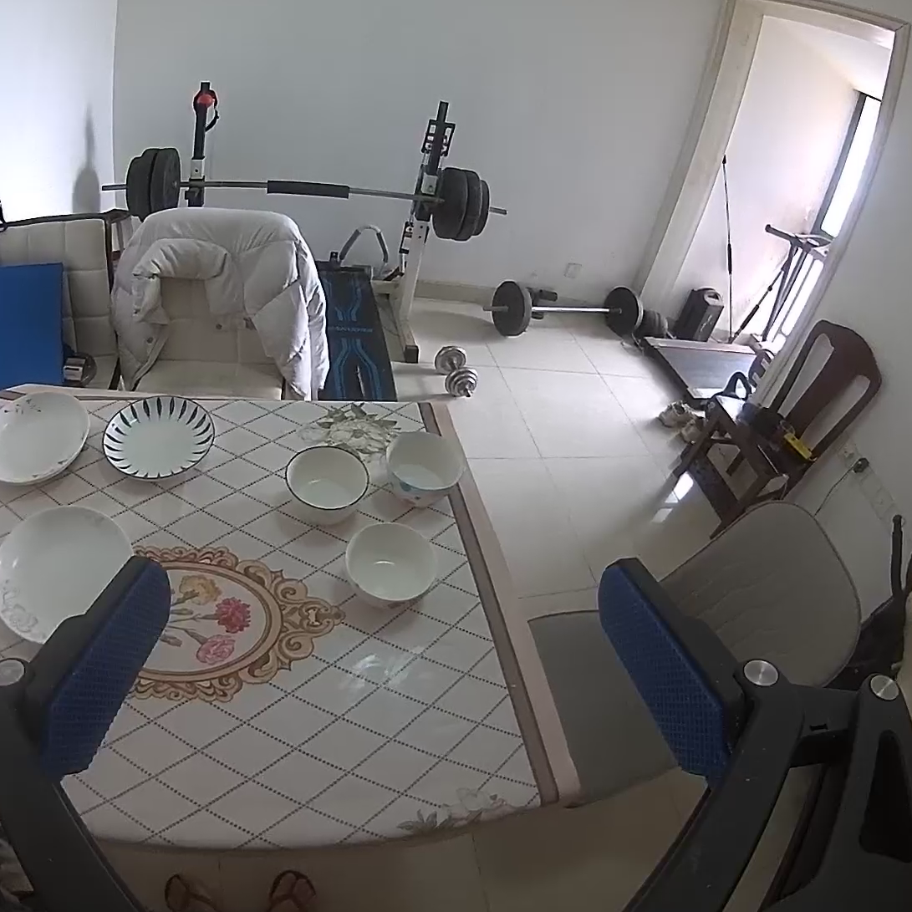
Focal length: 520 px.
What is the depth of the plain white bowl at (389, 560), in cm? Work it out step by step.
Real size ≈ 12.0 cm
Edge pixels: (347, 570), (436, 557)
Size in the image = √((436 - 347)² + (570 - 557)²) = 90 px
Depth = focal length × real size / size in the image = 520 × 12.0 / 90 = 69.3 cm
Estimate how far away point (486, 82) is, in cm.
197.1
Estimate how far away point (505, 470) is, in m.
1.824
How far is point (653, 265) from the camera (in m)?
2.616
